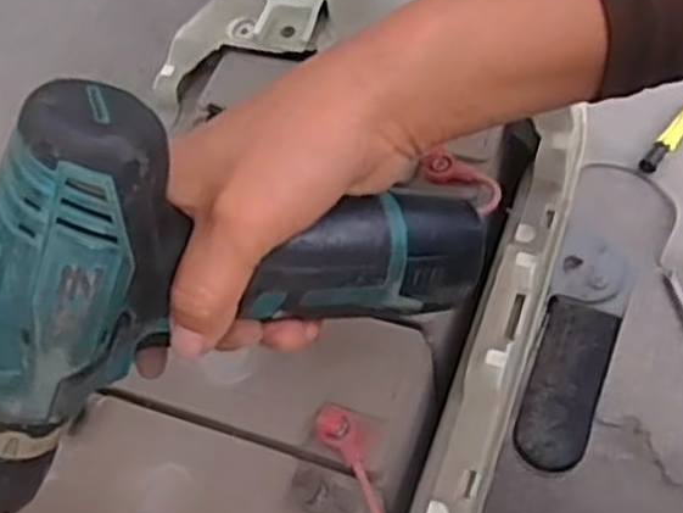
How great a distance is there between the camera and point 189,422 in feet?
1.366

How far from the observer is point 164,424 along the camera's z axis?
0.417 m

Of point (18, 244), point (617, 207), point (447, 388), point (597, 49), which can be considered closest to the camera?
point (18, 244)

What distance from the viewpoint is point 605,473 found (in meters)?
0.714

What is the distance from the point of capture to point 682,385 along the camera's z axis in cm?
75.4

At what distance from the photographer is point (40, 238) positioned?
26.8cm

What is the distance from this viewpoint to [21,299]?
27.9cm

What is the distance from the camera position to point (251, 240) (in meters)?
0.294

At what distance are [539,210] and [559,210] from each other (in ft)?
0.033

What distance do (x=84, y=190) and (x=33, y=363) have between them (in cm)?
7.0

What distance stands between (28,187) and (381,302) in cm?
14.2

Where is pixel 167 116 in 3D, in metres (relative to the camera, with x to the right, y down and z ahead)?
(-0.109, -0.088, 0.552)

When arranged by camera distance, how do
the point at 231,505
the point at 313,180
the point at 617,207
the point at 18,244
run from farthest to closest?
1. the point at 617,207
2. the point at 231,505
3. the point at 313,180
4. the point at 18,244

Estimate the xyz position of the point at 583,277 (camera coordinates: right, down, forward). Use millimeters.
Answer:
(130, 11, 489)

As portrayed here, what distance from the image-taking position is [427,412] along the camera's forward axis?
44.2cm

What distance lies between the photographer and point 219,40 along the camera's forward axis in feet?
1.766

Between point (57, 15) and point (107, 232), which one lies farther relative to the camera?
point (57, 15)

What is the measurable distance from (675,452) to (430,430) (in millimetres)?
365

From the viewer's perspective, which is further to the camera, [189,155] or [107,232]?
[189,155]

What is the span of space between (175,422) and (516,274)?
0.181m

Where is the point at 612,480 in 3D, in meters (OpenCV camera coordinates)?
(0.212, 0.176, 0.711)

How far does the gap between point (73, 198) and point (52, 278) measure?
2.9 cm

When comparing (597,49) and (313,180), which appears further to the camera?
(597,49)
